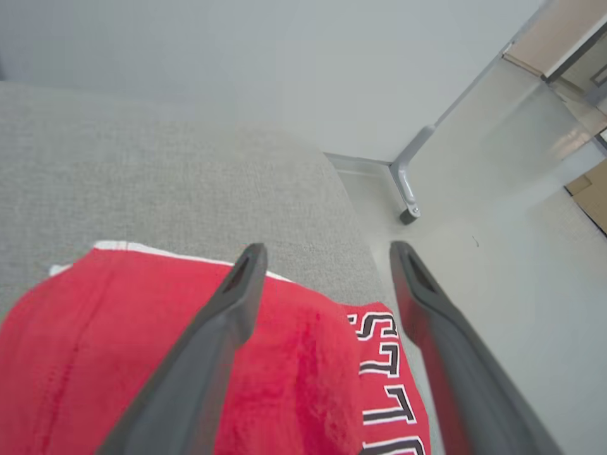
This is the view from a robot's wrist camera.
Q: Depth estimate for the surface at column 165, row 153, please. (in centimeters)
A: 28.6 centimeters
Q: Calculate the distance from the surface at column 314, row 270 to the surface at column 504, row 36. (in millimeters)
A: 722 millimeters
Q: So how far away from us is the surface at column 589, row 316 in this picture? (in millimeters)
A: 1164 millimeters
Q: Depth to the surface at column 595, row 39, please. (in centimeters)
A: 257.2 centimeters
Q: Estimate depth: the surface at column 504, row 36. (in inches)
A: 25.4 inches
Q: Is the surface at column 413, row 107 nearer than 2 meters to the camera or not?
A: yes
